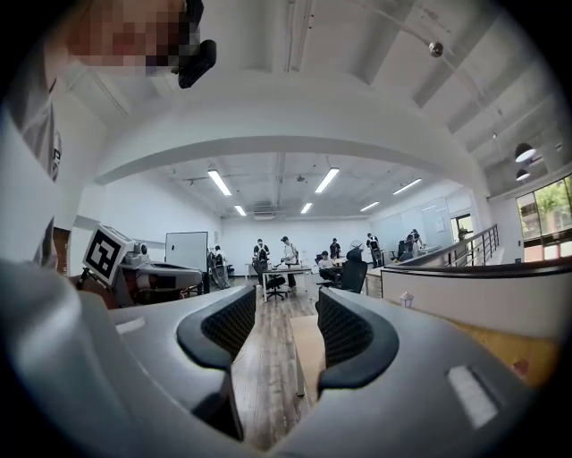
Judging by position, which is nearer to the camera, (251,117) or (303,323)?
(303,323)

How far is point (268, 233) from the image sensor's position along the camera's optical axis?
5423 mm

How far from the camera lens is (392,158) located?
50.01 inches

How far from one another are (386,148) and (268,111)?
1.262 meters

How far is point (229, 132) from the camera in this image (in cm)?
98.0

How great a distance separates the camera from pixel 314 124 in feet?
3.505

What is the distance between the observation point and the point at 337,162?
357.9 centimetres

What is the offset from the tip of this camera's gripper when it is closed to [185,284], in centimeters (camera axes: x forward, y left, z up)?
(7.0, 15.3, -4.5)

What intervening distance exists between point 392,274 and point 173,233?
4052 mm

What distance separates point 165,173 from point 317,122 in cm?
366.4

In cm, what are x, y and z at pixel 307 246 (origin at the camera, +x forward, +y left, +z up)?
(533.7, -91.5, -90.8)

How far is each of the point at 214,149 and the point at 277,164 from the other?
2512mm

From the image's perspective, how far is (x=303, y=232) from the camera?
214.36 inches

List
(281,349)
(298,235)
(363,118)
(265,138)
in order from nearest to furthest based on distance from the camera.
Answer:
(265,138)
(363,118)
(281,349)
(298,235)

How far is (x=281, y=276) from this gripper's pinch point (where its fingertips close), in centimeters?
364.9

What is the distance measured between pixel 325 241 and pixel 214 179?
457.3cm

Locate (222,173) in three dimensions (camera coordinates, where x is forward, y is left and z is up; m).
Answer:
(3.498, 1.762, 1.415)

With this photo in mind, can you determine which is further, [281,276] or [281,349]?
[281,276]

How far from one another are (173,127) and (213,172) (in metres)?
1.611

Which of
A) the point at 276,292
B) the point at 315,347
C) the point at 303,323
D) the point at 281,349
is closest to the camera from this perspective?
the point at 315,347

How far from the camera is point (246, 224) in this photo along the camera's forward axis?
18.036ft

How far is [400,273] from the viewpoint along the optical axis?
0.764 m

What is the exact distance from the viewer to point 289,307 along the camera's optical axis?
8.825ft

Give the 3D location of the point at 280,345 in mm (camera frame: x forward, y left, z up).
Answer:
(1433, 66, -1621)

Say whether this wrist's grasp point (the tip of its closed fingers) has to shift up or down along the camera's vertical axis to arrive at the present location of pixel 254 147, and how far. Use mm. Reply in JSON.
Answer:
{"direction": "up", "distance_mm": 753}

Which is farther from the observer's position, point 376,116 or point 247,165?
point 247,165

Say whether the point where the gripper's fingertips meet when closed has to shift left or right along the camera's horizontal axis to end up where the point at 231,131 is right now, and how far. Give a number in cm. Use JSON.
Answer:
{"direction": "left", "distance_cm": 45.0}
